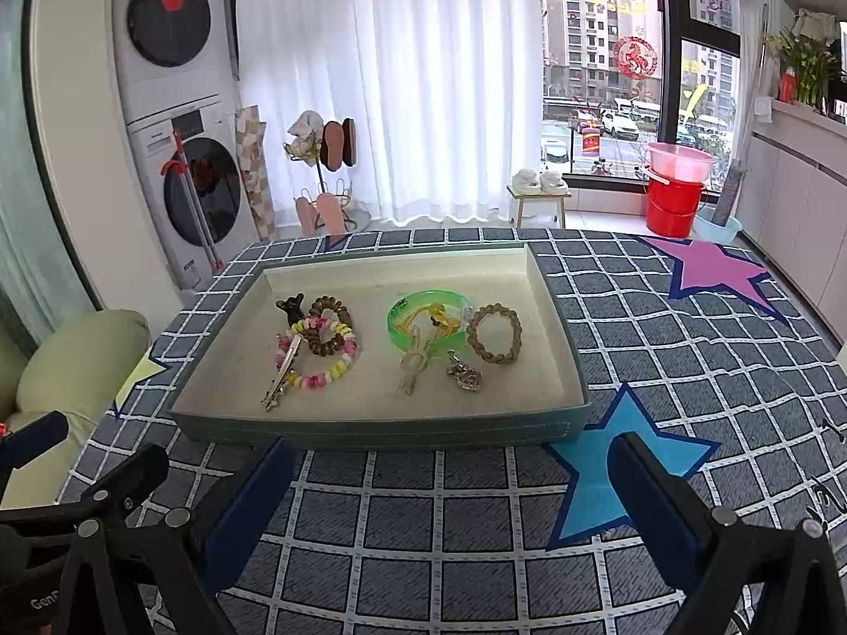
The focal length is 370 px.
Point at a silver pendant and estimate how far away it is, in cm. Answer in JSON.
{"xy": [467, 378], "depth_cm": 26.5}
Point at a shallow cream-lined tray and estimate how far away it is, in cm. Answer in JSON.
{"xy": [375, 429], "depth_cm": 20.9}
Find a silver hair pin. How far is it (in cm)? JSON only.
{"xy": [282, 375], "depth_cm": 26.2}
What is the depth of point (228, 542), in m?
0.062
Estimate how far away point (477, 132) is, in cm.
161.4
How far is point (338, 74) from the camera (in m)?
1.480
